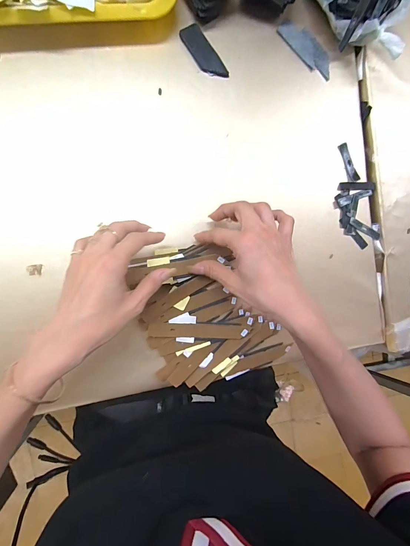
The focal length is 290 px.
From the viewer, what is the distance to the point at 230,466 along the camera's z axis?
22.3 centimetres

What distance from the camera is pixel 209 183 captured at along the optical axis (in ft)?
1.172

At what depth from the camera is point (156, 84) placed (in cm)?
33.6

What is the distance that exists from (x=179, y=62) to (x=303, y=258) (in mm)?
284

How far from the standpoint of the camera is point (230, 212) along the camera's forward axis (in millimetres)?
311

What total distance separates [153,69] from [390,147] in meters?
0.324

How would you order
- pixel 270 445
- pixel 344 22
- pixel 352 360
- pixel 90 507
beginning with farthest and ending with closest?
1. pixel 344 22
2. pixel 352 360
3. pixel 270 445
4. pixel 90 507

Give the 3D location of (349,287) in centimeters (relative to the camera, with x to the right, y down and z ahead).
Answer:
(19.9, 2.0, 39.3)

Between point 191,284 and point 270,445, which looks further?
point 191,284

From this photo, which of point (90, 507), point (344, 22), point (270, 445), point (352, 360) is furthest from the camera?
point (344, 22)

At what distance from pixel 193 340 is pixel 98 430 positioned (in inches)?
6.57

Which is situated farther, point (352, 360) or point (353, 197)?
point (353, 197)

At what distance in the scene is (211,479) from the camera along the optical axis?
212 millimetres

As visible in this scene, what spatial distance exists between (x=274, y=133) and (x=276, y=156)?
30 mm

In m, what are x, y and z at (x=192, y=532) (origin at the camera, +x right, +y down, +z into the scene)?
(-0.008, 0.166, 0.183)

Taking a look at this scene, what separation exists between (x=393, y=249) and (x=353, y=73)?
0.239 m

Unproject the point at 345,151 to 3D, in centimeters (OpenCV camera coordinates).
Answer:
(18.5, -16.0, 37.5)

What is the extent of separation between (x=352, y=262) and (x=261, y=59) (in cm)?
28.6

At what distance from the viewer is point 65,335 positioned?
24.5cm

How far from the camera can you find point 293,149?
37.2 centimetres

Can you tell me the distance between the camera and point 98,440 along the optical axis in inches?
13.59

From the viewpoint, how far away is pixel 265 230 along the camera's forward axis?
282 mm

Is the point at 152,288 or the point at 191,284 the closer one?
the point at 152,288
